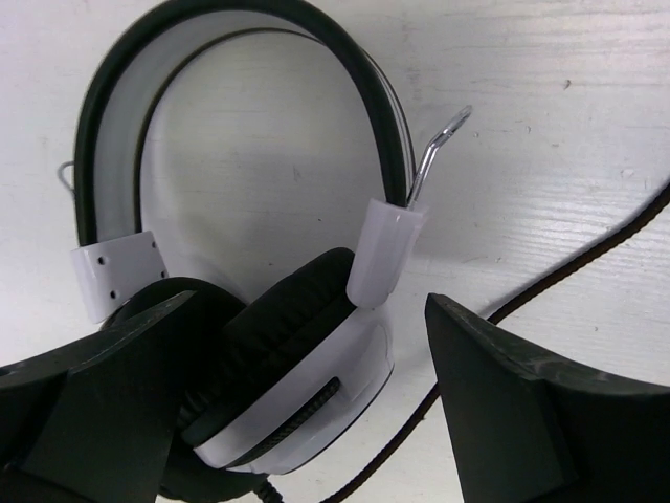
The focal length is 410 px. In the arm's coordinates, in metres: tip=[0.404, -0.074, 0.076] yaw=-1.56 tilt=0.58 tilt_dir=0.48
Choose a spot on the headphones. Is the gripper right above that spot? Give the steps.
Headphones: pixel (293, 367)
Where the gripper would land: (312, 301)
Error right in the picture ≈ 0.004 m
Error up in the picture ≈ -0.008 m
Picture right, in the arm's axes = (cos(yaw), sin(yaw)) = (cos(-1.56), sin(-1.56)) = (0.011, -1.000)
Picture up, in the arm's axes = (-sin(yaw), cos(yaw)) = (1.000, 0.011)
Move = error right × picture right + error up × picture up = 0.004 × (0.011, -1.000) + (-0.008) × (1.000, 0.011) = (-0.008, -0.004) m
New position = tip + move = (0.404, -0.074) + (-0.008, -0.004) = (0.396, -0.078) m
Length of the move = √((-0.008)² + (-0.004)²) = 0.009 m
Lined up (within 0.02 m)? 0.009 < 0.02, so yes
